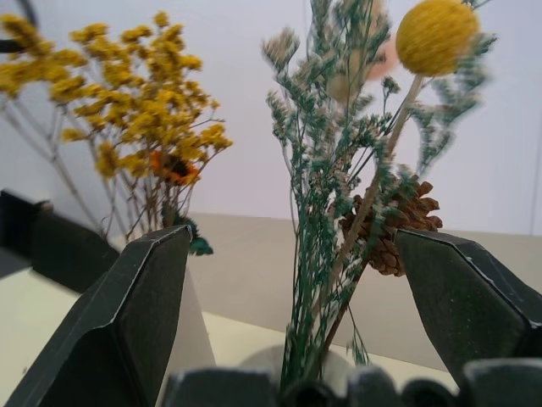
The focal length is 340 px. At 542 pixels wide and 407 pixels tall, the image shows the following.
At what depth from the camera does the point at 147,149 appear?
0.196 meters

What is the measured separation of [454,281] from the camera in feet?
0.246

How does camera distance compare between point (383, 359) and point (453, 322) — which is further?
point (383, 359)

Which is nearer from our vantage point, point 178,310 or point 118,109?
point 178,310

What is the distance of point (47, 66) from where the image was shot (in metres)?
0.176

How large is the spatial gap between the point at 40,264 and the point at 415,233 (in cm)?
14.5

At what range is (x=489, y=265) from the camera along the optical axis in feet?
0.227

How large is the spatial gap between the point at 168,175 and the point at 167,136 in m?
0.029

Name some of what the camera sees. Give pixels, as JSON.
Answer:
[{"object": "grey-green sprigs", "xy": [338, 212]}]

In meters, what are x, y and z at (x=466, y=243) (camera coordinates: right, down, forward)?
(0.046, 0.009, 0.077)

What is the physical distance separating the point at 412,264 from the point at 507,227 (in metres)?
0.606

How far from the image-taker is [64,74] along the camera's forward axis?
175mm

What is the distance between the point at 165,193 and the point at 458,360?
0.187 meters

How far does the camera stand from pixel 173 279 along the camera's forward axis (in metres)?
0.086

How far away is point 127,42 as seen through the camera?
0.197 meters

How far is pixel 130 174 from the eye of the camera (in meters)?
0.211

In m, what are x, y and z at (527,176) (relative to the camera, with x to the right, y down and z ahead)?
(0.426, -0.043, 0.543)

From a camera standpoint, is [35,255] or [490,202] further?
[490,202]
